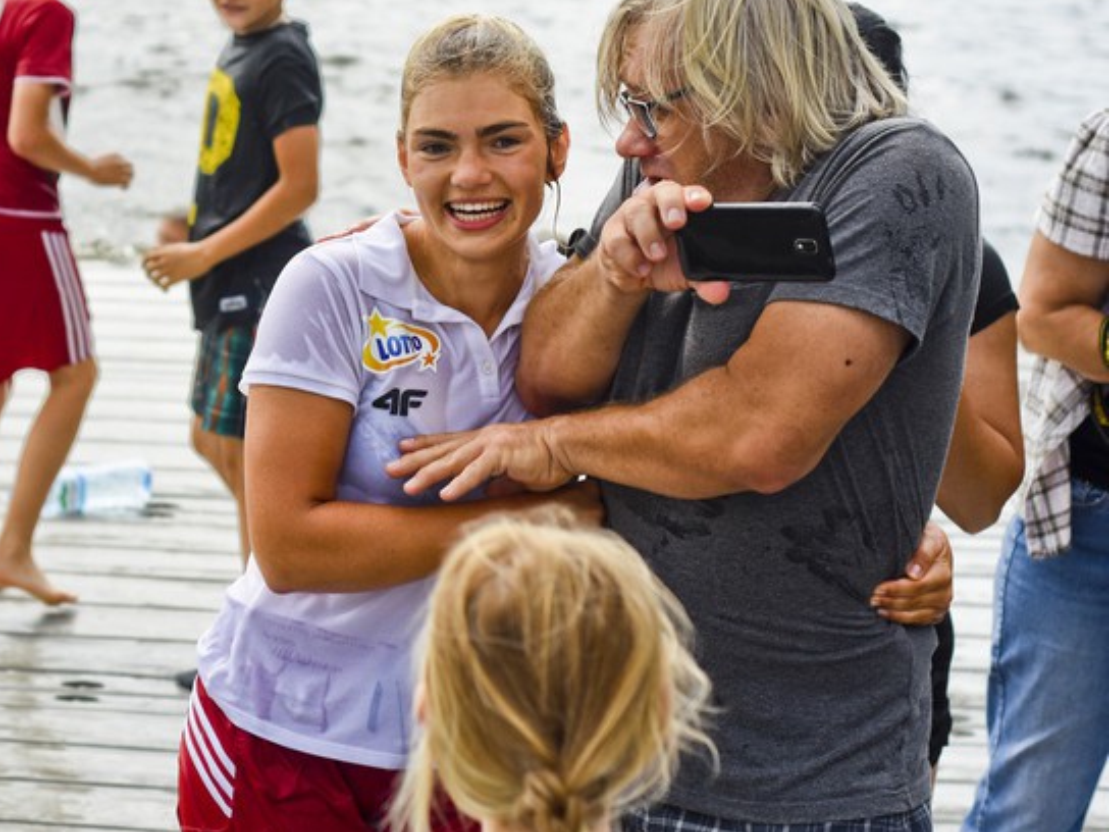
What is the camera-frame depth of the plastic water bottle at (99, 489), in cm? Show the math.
Edge pixels: (50, 492), (153, 487)
Physical size parallel to the image plane ≈ 30.9 cm
Size in the image = √((153 - 50)² + (492 - 487)²) = 103 px
Focal length ≈ 1820 px
Distance = focal length × physical size / size in the image = 1820 × 30.9 / 103 = 546.0 cm
